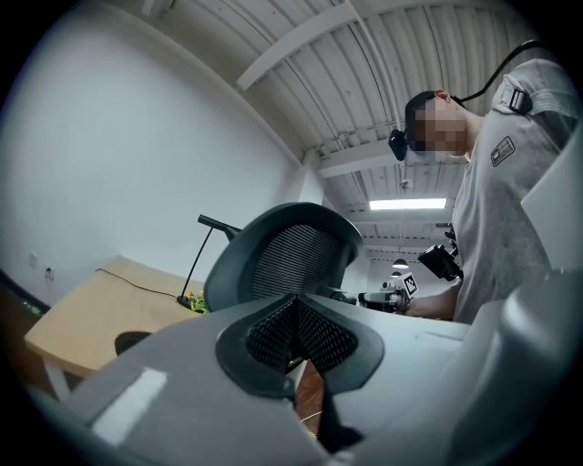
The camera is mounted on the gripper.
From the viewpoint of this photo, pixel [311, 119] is 1.55 m away.
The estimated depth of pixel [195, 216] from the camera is 1.00 m.
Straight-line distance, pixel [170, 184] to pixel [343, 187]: 2.75 m.
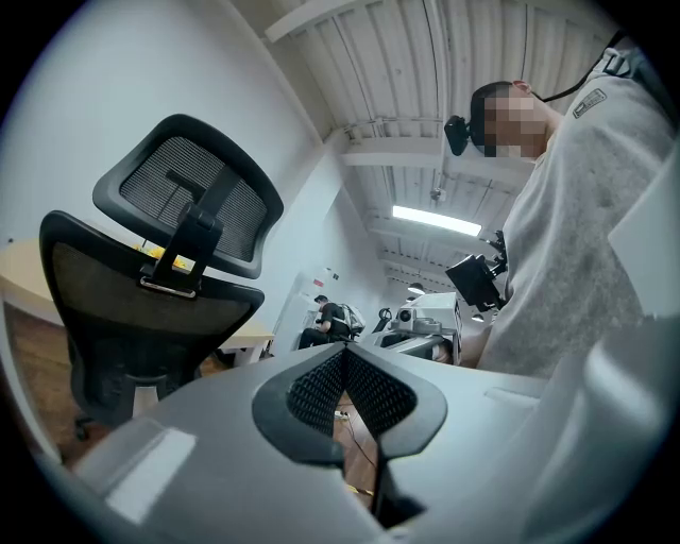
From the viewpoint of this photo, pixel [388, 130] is 1.49 m away.
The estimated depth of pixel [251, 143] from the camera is 1.07 m.
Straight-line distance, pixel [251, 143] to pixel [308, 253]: 1.47 m.
